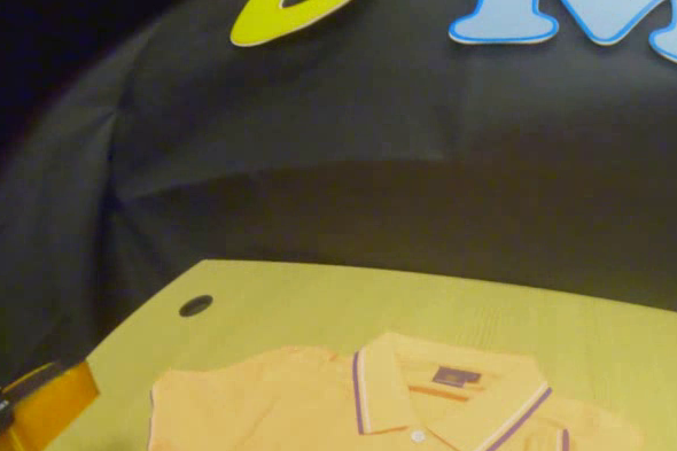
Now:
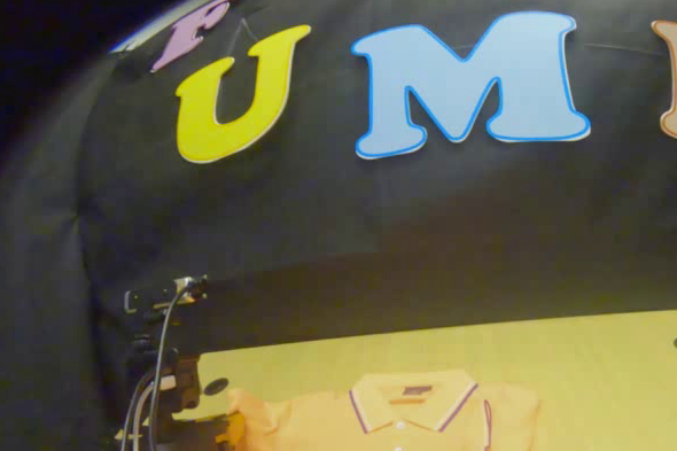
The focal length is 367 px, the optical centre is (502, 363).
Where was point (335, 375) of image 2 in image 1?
[345, 322]
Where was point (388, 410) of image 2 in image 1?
[405, 403]
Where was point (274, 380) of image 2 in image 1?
[268, 310]
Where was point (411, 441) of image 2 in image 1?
out of view
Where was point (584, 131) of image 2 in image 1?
out of view
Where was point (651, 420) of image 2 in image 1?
out of view
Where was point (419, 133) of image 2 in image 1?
[547, 24]
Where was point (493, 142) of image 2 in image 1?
[656, 58]
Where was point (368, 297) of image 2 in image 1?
[423, 225]
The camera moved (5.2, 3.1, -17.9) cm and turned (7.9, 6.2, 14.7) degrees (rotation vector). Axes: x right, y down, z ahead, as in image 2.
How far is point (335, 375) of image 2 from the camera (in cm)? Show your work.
In image 1: (345, 322)
Lens distortion: too large to triangulate
Depth ≈ 52.3 cm
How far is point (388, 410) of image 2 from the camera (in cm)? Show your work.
In image 1: (405, 403)
Lens distortion: too large to triangulate
Depth ≈ 43.6 cm
